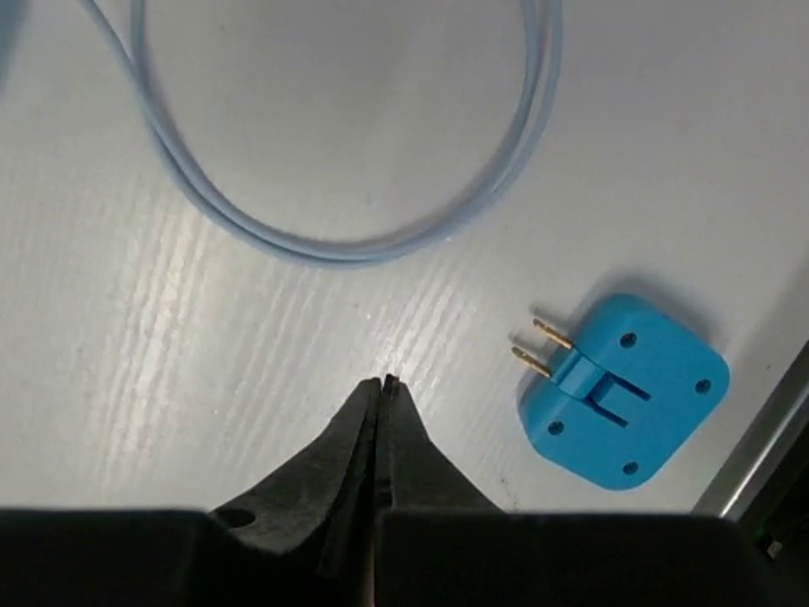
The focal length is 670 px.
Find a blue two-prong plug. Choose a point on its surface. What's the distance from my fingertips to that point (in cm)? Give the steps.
Where the fingertips would meet: pixel (382, 399), depth ~ 14.9 cm
Blue two-prong plug: pixel (626, 392), depth ~ 22.9 cm
Ahead = object depth - fingertip depth = 22.9 - 14.9 = 8.0 cm
Right of the fingertips ~ 8.2 cm
Down from the fingertips ~ 0.8 cm
Total distance = sqrt(ahead**2 + right**2 + down**2) = sqrt(8.0**2 + 8.2**2 + 0.8**2) = 11.5 cm
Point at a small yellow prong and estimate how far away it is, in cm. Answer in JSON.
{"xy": [521, 354], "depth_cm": 23.4}
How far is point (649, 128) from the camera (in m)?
0.21
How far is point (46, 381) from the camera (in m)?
0.23
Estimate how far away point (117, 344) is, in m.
0.23
